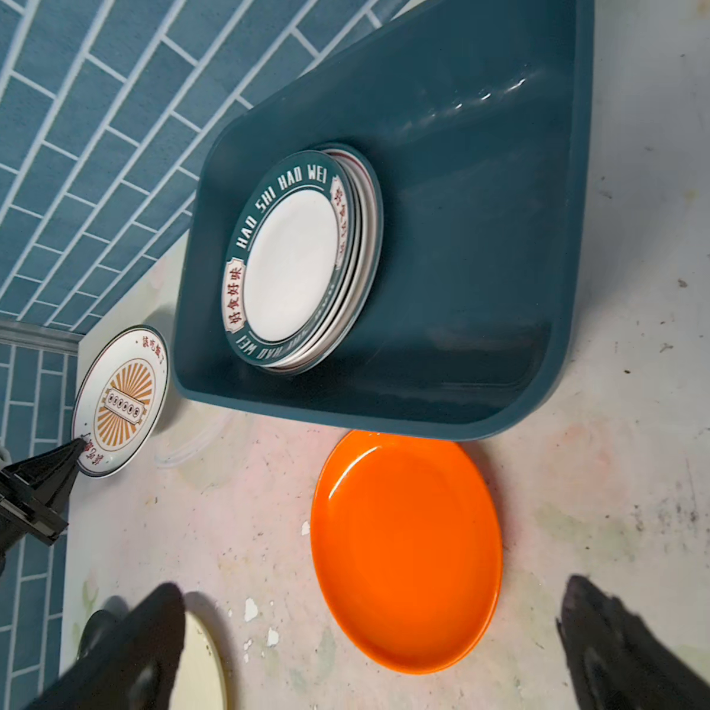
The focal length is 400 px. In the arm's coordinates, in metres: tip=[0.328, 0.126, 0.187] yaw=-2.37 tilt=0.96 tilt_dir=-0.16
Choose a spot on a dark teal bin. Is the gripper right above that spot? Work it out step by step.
Dark teal bin: at (457, 97)
Going straight down, the gripper lands at: (561, 530)
Gap right in the picture ≈ -0.031 m
Gap up in the picture ≈ 0.283 m
Picture right, in the arm's axes = (cos(yaw), sin(yaw)) = (cos(-2.37), sin(-2.37)) = (-0.717, -0.697)
Picture up, in the arm's axes = (-sin(yaw), cos(yaw)) = (0.697, -0.717)
Move = gap right × picture right + gap up × picture up = -0.031 × (-0.717, -0.697) + 0.283 × (0.697, -0.717) = (0.219, -0.181) m
Goal = tip + move = (0.328, 0.126) + (0.219, -0.181) = (0.547, -0.055) m
Length of the move = √(0.219² + (-0.181)²) = 0.284 m
Lined up (within 0.02 m)? 0.284 ≥ 0.02, so no
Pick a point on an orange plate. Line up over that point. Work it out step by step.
Orange plate: at (405, 521)
Going straight down, the gripper lands at: (561, 530)
Gap right in the picture ≈ -0.100 m
Gap up in the picture ≈ -0.001 m
Picture right, in the arm's axes = (cos(yaw), sin(yaw)) = (cos(-2.37), sin(-2.37)) = (-0.717, -0.697)
Picture up, in the arm's axes = (-sin(yaw), cos(yaw)) = (0.697, -0.717)
Move = gap right × picture right + gap up × picture up = -0.100 × (-0.717, -0.697) + (-0.001) × (0.697, -0.717) = (0.071, 0.070) m
Goal = tip + move = (0.328, 0.126) + (0.071, 0.070) = (0.399, 0.196) m
Length of the move = √(0.071² + 0.070²) = 0.100 m
Lined up already (within 0.02 m)? 0.100 ≥ 0.02, so no
